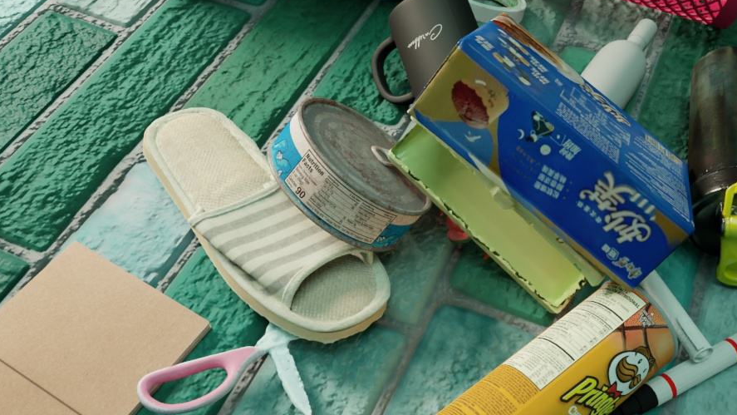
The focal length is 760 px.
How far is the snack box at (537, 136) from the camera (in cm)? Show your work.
Edges: (448, 58), (679, 244)
Actual size ≈ 22.8 cm
Size in the image = √((679 - 448)² + (244 - 58)²) = 297 px
Distance from the camera = focal length · actual size / size in the image = 760 · 22.8 / 297 = 58.3 cm
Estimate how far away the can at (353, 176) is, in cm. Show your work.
Edges: (288, 123), (408, 229)
Actual size ≈ 12.8 cm
Size in the image = √((408 - 288)² + (229 - 123)²) = 160 px
Distance from the camera = focal length · actual size / size in the image = 760 · 12.8 / 160 = 60.8 cm
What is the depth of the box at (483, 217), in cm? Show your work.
Edges: (400, 138), (576, 292)
Actual size ≈ 18.3 cm
Size in the image = √((576 - 400)² + (292 - 138)²) = 234 px
Distance from the camera = focal length · actual size / size in the image = 760 · 18.3 / 234 = 59.4 cm
